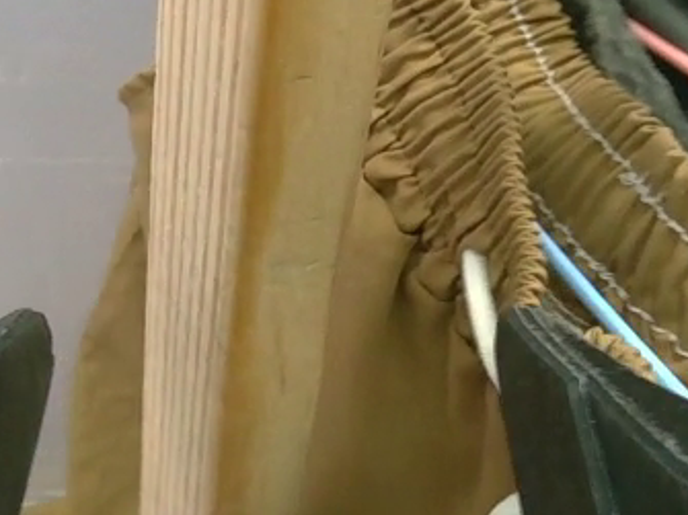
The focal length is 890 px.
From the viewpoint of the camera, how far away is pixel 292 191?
0.340 ft

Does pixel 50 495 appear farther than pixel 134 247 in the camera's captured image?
Yes

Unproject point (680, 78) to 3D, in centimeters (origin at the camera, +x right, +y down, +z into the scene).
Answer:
(9.3, -5.0, 24.5)

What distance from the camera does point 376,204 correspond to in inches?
7.43

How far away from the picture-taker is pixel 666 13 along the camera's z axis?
24.6cm

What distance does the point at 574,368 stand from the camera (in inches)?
4.48

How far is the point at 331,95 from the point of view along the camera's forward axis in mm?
97

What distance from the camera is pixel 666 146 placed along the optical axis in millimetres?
180

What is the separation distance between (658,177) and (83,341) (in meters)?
0.309

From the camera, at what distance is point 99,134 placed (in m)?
0.354

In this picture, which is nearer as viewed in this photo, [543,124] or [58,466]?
[543,124]

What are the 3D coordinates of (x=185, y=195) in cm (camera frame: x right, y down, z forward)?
(-2.1, -0.8, 11.9)

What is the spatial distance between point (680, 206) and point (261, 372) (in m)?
0.099

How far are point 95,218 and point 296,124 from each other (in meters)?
0.301

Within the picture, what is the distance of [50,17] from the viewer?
31.7 cm

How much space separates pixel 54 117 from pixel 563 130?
0.222 meters

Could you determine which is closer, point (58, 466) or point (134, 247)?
point (134, 247)

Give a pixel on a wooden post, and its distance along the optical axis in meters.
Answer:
(261, 23), 0.091 meters
